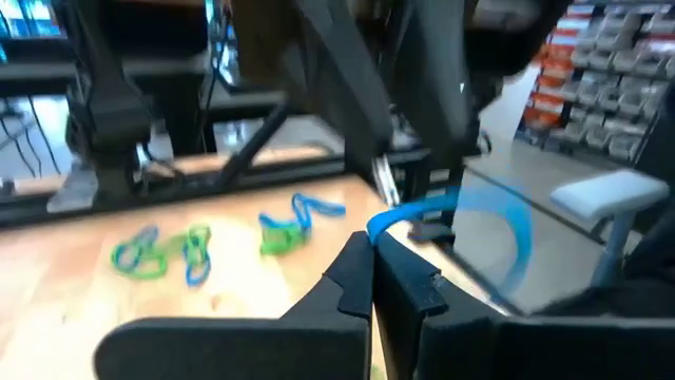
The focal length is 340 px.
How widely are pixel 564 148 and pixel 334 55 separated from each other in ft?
11.942

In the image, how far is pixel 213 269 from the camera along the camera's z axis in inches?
14.62

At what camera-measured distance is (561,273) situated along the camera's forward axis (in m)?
1.604

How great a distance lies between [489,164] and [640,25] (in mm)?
1426

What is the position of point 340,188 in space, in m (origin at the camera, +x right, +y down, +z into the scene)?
(0.000, -0.008, 0.551)

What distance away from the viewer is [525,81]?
3.239 m

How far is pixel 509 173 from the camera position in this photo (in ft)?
8.671

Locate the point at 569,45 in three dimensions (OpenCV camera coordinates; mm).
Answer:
(2007, -1292, 2966)

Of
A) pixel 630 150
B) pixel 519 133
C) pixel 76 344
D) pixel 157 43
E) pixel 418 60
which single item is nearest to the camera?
pixel 418 60

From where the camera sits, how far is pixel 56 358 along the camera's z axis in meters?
0.271

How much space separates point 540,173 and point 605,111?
2.618 ft

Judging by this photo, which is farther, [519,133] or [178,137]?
[519,133]

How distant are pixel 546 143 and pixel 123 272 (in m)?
3.612

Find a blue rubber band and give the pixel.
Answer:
(522, 240)

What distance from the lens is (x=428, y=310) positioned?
0.198 ft

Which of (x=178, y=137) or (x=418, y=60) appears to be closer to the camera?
(x=418, y=60)

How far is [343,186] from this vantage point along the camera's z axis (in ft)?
1.835

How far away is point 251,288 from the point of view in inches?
13.69
